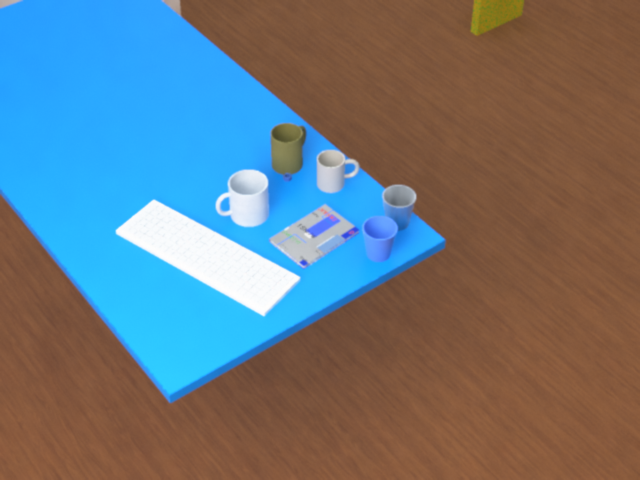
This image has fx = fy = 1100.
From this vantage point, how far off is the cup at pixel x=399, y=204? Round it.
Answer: The range from the camera to the cup at pixel x=399, y=204 is 2.6 m.
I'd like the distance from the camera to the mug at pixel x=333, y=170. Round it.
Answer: The distance between the lens and the mug at pixel x=333, y=170 is 2.6 m.
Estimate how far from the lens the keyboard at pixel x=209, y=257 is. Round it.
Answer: The distance from the camera to the keyboard at pixel x=209, y=257 is 2.5 m.
